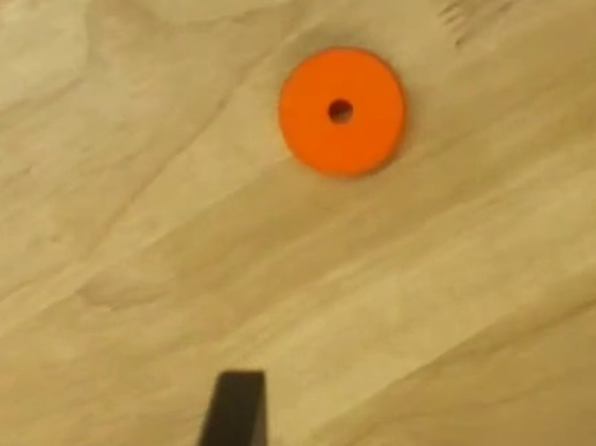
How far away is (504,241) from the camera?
312 mm

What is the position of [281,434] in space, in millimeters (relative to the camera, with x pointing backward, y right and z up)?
(-321, -5, -67)

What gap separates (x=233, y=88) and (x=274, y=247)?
0.049 m

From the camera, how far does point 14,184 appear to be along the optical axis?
1.048ft

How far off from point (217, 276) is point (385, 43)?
0.087 m

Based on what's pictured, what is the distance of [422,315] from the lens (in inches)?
12.42

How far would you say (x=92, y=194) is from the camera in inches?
12.52

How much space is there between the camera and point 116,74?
1.031 ft

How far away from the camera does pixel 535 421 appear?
0.317 metres

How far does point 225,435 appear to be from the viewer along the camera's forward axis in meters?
0.132

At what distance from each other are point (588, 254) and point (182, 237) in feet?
0.410

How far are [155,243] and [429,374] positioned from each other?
9.4cm

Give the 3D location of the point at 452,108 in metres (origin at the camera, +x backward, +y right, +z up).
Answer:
(-0.309, 0.047, 0.034)

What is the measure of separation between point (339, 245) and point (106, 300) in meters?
0.075

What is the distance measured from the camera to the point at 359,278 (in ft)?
1.035

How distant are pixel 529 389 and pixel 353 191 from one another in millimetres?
83

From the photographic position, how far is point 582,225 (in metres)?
0.310

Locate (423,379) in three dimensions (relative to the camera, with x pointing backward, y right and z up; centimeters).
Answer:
(-31.7, 3.9, -4.9)
